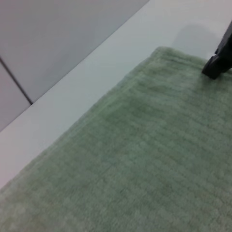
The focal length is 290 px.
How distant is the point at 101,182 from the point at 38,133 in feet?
0.424

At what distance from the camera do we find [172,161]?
0.996ft

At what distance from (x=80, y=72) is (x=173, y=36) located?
15.2 cm

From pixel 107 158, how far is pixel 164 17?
0.913 ft

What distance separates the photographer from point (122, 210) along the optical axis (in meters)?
0.283

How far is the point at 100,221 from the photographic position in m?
0.281

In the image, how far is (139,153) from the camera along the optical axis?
1.052 feet

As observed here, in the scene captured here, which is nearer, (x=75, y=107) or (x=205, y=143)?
(x=205, y=143)

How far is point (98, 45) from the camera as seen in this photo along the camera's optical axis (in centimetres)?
48.2

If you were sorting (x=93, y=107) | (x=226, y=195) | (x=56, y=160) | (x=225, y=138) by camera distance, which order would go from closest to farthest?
(x=226, y=195) → (x=225, y=138) → (x=56, y=160) → (x=93, y=107)

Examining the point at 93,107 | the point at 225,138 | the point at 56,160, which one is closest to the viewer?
the point at 225,138

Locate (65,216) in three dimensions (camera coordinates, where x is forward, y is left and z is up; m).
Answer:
(0.293, 0.051, -0.100)

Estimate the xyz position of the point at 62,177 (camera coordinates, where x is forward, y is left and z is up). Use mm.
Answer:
(325, 59, -68)

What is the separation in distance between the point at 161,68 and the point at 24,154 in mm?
211

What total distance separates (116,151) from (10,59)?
184 mm

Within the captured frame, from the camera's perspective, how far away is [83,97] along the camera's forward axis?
411 mm

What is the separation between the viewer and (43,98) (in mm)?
436

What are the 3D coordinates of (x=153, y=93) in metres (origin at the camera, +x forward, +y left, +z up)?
(0.374, -0.047, 0.029)

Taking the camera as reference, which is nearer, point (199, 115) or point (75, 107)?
point (199, 115)

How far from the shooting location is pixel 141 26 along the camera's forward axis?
48.7 cm

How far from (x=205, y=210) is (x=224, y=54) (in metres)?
0.163

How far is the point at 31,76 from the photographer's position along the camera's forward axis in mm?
415

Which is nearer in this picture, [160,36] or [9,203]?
[9,203]
